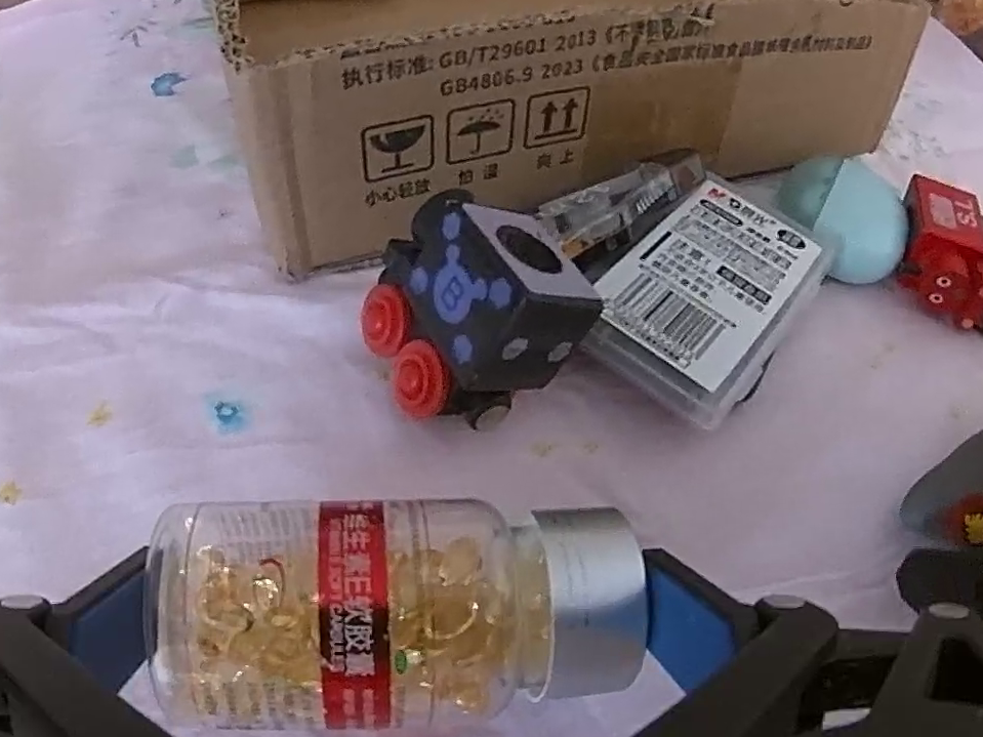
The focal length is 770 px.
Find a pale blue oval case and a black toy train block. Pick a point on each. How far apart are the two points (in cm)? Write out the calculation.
Pale blue oval case: at (849, 222), depth ≈ 21.9 cm
Black toy train block: at (479, 320), depth ≈ 16.5 cm
Gap across the image ≈ 13.7 cm
Depth gap = 21.9 − 16.5 = 5.4 cm
Straight-line distance = √(gap across the image² + depth gap²) = √(13.7² + 5.4²) = 14.7 cm
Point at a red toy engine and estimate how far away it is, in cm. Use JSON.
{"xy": [963, 258], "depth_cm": 20.8}
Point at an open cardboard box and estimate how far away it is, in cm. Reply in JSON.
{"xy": [576, 97], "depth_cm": 20.3}
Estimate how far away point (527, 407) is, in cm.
20.1
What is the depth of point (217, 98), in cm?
28.9
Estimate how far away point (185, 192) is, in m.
0.253
